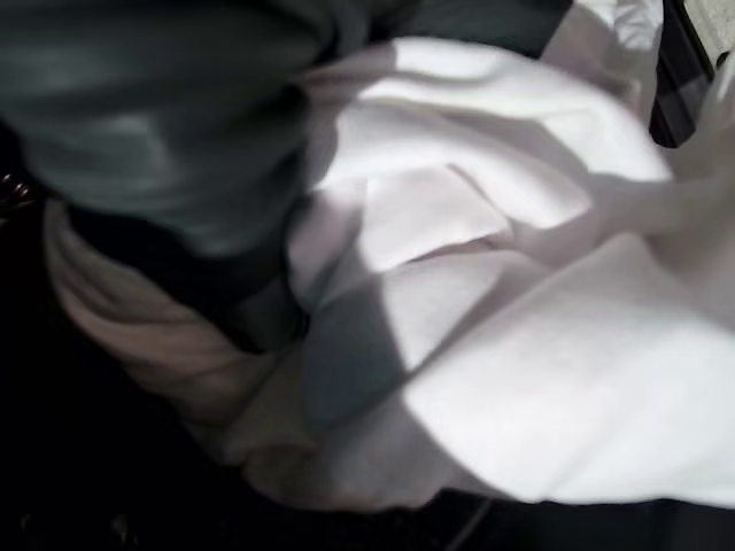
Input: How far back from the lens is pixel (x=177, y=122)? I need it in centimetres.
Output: Around 6 centimetres.
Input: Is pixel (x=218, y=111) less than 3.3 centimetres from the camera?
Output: No.
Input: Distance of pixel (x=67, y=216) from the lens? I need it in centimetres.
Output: Around 8 centimetres.
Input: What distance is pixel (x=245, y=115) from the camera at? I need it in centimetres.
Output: Around 6 centimetres.
